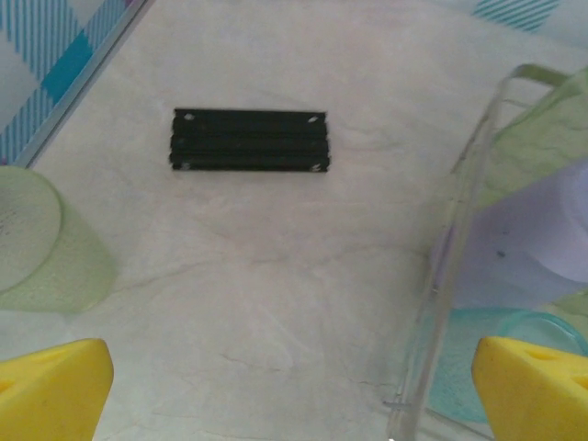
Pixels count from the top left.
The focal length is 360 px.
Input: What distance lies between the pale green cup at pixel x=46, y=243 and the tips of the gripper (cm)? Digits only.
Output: 16.7
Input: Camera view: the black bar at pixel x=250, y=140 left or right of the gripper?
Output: left
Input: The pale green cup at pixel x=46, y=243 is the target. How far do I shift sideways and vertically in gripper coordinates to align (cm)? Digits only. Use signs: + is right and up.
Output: [-13.2, -2.3]
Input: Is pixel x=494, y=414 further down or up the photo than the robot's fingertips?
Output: down
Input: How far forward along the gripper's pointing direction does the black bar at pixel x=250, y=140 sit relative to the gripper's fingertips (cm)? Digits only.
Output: 27.3
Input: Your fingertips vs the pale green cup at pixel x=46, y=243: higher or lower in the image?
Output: lower
